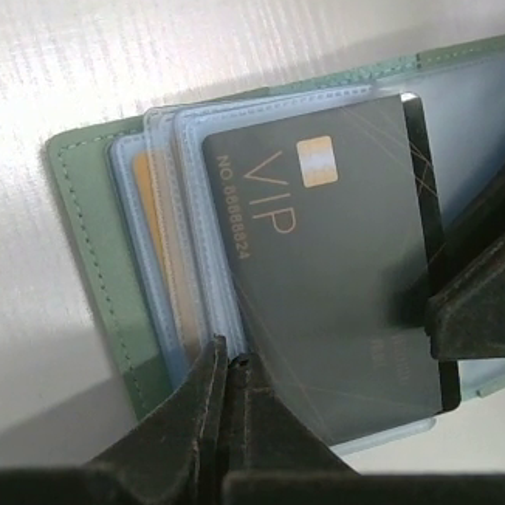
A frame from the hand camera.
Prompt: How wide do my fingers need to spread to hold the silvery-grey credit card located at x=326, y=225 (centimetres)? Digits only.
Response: 4.8

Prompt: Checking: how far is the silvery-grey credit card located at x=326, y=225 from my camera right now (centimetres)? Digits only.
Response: 14.3

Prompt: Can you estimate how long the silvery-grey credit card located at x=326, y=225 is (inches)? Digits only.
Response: 3.1

